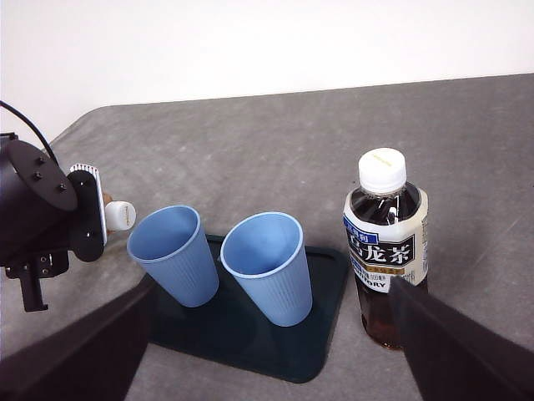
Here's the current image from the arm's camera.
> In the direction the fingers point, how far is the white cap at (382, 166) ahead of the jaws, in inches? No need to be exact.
Approx. 5in.
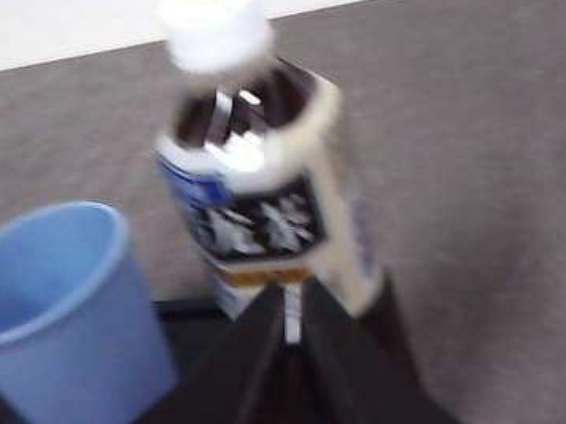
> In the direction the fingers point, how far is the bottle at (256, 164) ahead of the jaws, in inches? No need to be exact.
Approx. 4in.
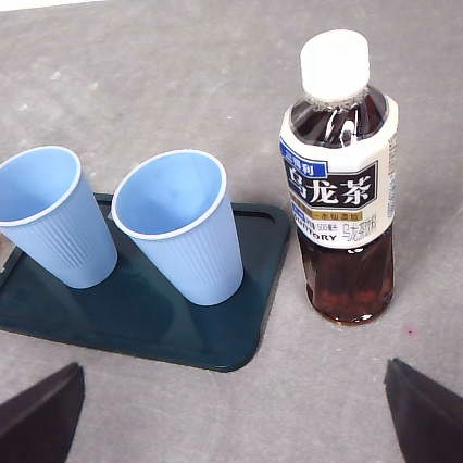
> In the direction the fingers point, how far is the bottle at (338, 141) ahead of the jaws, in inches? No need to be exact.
Approx. 5in.
